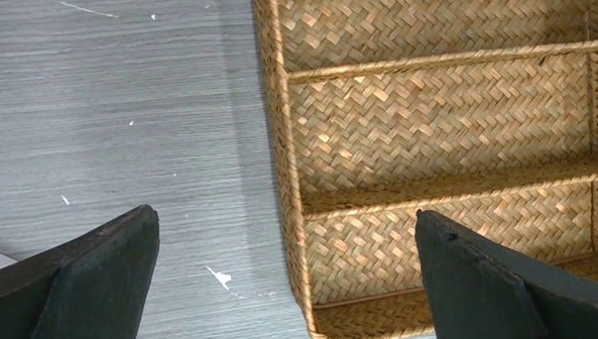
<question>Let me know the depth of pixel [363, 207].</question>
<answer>Around 26.6 centimeters.</answer>
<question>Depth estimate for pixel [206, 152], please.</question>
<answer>Around 30.6 centimeters.</answer>
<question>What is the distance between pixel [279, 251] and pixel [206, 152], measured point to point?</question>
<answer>Around 9.0 centimeters.</answer>
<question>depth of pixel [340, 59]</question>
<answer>Around 30.9 centimeters.</answer>
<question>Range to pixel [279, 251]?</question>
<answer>Around 32.4 centimeters.</answer>
